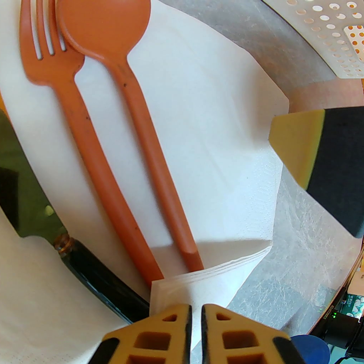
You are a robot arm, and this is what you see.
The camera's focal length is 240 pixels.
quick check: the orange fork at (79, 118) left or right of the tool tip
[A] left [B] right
[A] left
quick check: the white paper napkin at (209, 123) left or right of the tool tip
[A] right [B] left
[A] right
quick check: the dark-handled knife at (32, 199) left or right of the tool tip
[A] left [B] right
[A] left
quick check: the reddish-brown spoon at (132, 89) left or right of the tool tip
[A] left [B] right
[A] left
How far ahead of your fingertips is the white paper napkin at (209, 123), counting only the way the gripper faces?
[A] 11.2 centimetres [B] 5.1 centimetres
[B] 5.1 centimetres
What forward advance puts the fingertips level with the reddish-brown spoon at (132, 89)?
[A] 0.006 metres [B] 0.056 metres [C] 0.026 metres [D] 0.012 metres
[C] 0.026 metres
